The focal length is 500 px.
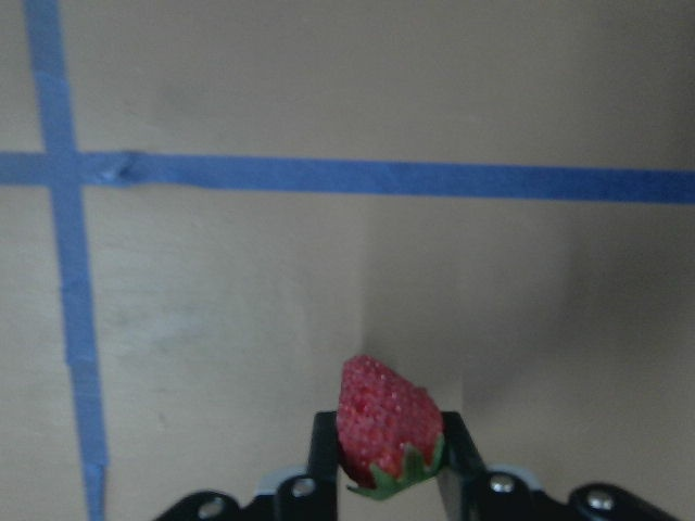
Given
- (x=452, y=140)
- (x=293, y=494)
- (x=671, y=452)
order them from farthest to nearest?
(x=671, y=452), (x=452, y=140), (x=293, y=494)

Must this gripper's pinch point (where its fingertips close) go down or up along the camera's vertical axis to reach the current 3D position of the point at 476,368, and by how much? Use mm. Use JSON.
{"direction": "up", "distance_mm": 22}

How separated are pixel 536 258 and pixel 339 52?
0.286ft

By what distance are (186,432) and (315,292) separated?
0.07m

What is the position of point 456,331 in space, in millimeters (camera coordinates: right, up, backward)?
(35, -23, -165)

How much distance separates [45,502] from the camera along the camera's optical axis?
0.593 ft

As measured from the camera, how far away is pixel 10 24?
144 millimetres

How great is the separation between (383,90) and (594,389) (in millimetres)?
120

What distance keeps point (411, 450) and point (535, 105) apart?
10.4 centimetres

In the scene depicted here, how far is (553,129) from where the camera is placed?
0.491 ft

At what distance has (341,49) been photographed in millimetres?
145

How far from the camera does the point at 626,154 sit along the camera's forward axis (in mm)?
151

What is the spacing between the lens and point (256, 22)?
0.470 feet

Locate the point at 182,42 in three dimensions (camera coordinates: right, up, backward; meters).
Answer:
(-0.048, 0.063, -0.145)

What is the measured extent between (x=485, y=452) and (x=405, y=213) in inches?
3.49

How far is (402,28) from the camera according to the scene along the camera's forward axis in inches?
5.65

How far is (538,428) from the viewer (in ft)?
0.57

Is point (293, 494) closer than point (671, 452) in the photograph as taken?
Yes

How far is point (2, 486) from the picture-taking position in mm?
179

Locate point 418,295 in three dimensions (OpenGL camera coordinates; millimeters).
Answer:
(22, -11, -162)

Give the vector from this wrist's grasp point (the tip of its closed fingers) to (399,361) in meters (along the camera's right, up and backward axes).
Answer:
(0.004, 0.025, -0.007)

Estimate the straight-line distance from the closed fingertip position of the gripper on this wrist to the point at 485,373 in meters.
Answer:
0.04

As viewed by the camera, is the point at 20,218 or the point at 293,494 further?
the point at 20,218

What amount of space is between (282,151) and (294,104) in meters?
0.01

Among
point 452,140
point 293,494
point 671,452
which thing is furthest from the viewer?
point 671,452

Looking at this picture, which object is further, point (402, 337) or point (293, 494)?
point (402, 337)

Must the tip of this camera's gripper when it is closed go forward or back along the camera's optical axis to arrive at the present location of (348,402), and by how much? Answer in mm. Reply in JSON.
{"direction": "back", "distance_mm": 26}
